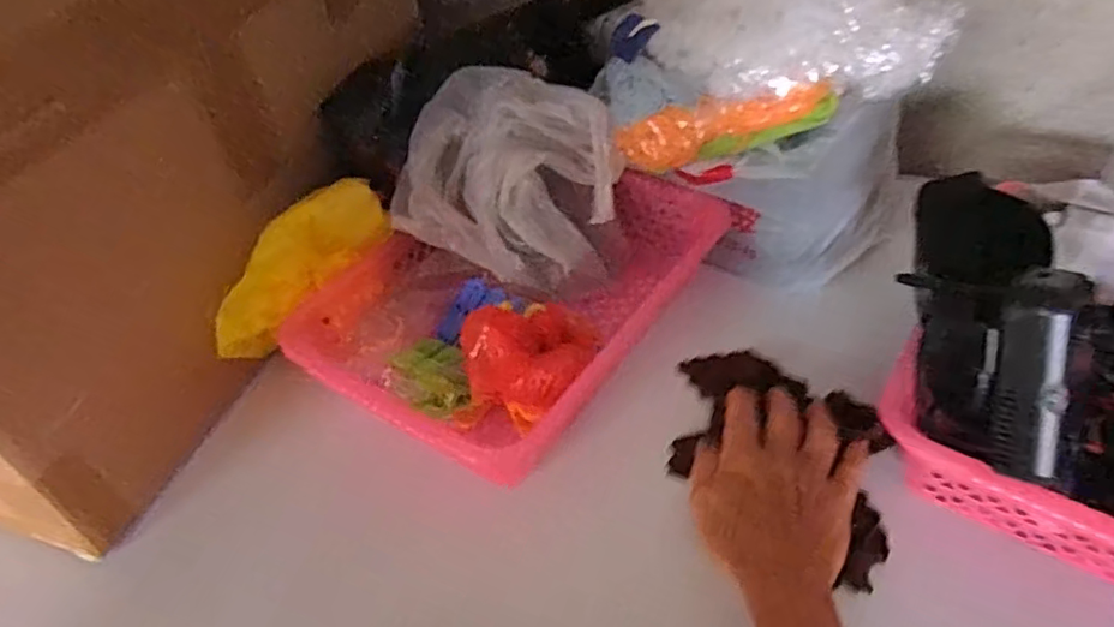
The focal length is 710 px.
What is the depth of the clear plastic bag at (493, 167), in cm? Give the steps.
Endpoints: (399, 172), (617, 242)
Physical size ≈ 17.9 cm
Size in the image = √((617 - 399)² + (242 - 172)²) = 229 px
Distance = focal length · physical size / size in the image = 710 · 17.9 / 229 = 55.5 cm
